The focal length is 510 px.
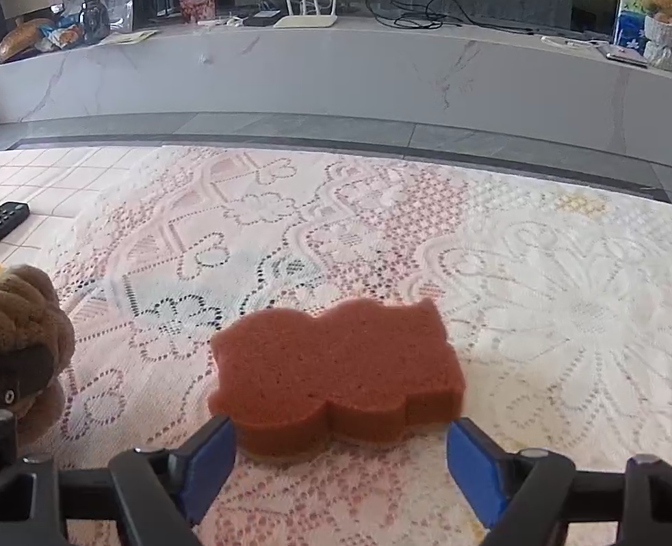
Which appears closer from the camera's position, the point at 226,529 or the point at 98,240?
the point at 226,529

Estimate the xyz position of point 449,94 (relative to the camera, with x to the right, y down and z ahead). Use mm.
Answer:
(347, -558, 1500)

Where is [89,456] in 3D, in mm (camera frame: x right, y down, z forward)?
(-129, 93, 233)

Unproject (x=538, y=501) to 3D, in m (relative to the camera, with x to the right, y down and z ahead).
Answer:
(0.032, 0.035, 0.070)

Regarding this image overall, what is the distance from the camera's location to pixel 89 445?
0.783 feet

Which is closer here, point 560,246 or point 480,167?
point 560,246

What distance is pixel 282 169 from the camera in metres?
0.473

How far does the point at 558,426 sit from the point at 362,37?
146.3cm

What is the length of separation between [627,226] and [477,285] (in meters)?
0.172

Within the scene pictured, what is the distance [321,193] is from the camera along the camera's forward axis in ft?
1.420

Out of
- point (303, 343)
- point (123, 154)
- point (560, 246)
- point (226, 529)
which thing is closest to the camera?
point (226, 529)

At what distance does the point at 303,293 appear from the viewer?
12.83 inches

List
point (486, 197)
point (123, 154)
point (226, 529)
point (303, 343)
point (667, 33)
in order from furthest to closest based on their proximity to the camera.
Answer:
1. point (667, 33)
2. point (123, 154)
3. point (486, 197)
4. point (303, 343)
5. point (226, 529)

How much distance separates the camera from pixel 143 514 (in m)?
0.068

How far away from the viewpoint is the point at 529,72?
4.541 feet

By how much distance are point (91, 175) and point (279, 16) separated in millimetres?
1379

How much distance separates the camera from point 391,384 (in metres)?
0.226

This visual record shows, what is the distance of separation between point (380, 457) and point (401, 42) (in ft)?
4.765

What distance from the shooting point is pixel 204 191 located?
44.2 cm

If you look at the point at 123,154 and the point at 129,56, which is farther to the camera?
the point at 129,56

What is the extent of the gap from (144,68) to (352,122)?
2.620ft

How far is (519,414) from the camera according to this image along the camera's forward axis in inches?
9.69

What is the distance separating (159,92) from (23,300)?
1772mm
